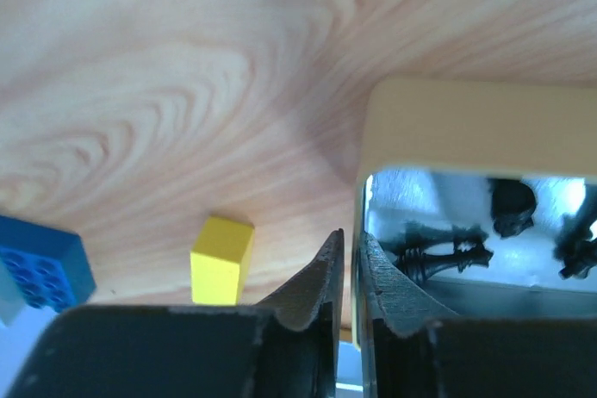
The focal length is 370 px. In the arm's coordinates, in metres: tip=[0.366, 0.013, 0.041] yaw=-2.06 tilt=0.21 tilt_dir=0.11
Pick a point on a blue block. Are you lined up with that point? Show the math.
Blue block: at (40, 251)
Spot straight below the gripper: (359, 190)
Error right in the picture: about -0.178 m
Error up in the picture: about -0.052 m
Picture right, in the arm's axes = (cos(yaw), sin(yaw)) = (cos(-2.06), sin(-2.06)) = (-0.470, -0.883)
Picture up, in the arm's axes = (-sin(yaw), cos(yaw)) = (0.883, -0.470)
Move = error right * picture right + error up * picture up = -0.178 * (-0.470, -0.883) + (-0.052) * (0.883, -0.470) = (0.038, 0.182) m
Target = tip + move = (0.366, 0.013) + (0.038, 0.182) = (0.404, 0.195) m
Distance to move = sqrt(0.038^2 + 0.182^2) = 0.186 m
Lined up (within 0.02 m)? 0.186 >= 0.02, so no
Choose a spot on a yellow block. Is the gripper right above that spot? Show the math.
Yellow block: at (222, 247)
Spot straight below the gripper: (359, 190)
Error right in the picture: about -0.065 m
Error up in the picture: about -0.030 m
Picture right, in the arm's axes = (cos(yaw), sin(yaw)) = (cos(-2.06), sin(-2.06)) = (-0.470, -0.883)
Picture up, in the arm's axes = (-sin(yaw), cos(yaw)) = (0.883, -0.470)
Move = error right * picture right + error up * picture up = -0.065 * (-0.470, -0.883) + (-0.030) * (0.883, -0.470) = (0.004, 0.071) m
Target = tip + move = (0.366, 0.013) + (0.004, 0.071) = (0.370, 0.084) m
Distance to move = sqrt(0.004^2 + 0.071^2) = 0.071 m
Lined up (within 0.02 m)? 0.071 >= 0.02, so no
